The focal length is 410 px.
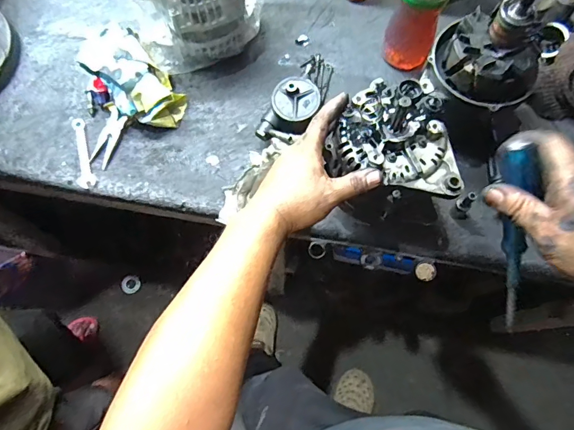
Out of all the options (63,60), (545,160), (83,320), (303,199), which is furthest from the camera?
(83,320)

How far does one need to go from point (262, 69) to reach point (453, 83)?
1.100ft

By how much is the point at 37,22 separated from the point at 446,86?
73.3 cm

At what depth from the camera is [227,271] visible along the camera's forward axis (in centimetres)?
40.0

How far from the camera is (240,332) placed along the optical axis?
1.206 ft

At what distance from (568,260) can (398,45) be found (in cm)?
50.1

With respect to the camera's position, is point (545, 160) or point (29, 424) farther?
point (29, 424)

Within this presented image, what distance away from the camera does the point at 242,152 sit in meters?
0.68

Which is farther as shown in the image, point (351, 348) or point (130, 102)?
point (351, 348)

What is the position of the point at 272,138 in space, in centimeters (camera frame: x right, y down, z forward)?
(-2.3, -12.1, 64.2)

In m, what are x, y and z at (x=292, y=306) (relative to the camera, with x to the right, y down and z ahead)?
(0.018, 0.309, 1.382)

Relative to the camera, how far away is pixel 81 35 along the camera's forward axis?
2.517 ft

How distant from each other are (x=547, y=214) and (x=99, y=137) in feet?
2.12

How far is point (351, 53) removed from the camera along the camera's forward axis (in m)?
0.73

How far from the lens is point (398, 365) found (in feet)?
4.48

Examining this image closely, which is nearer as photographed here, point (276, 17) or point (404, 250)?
point (404, 250)

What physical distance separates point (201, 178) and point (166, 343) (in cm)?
36.3

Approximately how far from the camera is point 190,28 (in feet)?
2.03

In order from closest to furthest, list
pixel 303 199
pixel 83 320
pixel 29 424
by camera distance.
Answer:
pixel 303 199 < pixel 29 424 < pixel 83 320

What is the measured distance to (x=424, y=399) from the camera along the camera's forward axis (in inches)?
52.42

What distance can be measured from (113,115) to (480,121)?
1.983ft

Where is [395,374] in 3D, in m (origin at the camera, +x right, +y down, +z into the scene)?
(0.360, 0.528, 1.359)

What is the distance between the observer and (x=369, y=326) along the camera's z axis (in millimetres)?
1386
